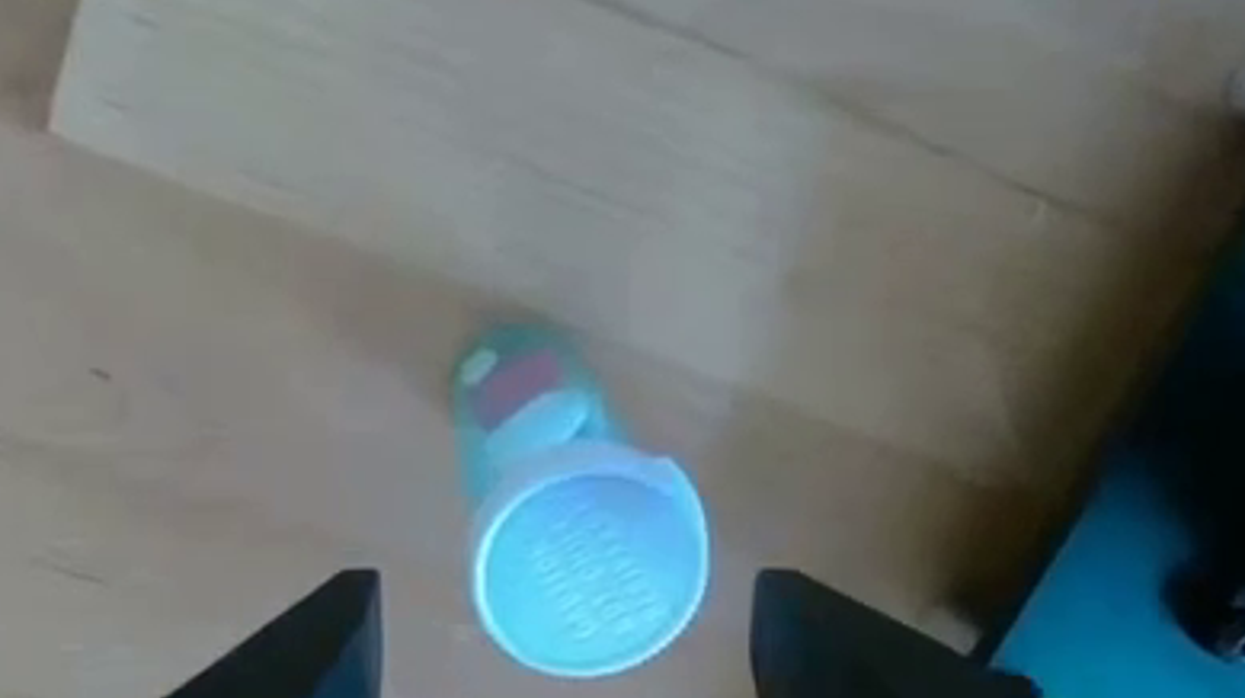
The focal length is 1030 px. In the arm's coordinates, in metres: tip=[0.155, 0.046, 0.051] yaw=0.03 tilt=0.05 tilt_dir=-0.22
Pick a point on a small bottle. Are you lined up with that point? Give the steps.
Small bottle: pixel (590, 513)
Going straight down, the gripper lands at: (586, 596)
Offset right in the image: about -0.001 m
Offset up in the image: about 0.012 m
Image right, in the arm's axes = (cos(yaw), sin(yaw)) = (cos(0.03), sin(0.03)) = (1.000, 0.030)
Image up, in the arm's axes = (-sin(yaw), cos(yaw)) = (-0.030, 1.000)
Move = offset right * image right + offset up * image up = -0.001 * (1.000, 0.030) + 0.012 * (-0.030, 1.000) = (-0.001, 0.012) m
Target = tip + move = (0.155, 0.046) + (-0.001, 0.012) = (0.154, 0.058) m
Distance to move = sqrt((-0.001)^2 + 0.012^2) = 0.012 m
Lined up (within 0.02 m)? 0.012 < 0.02, so yes
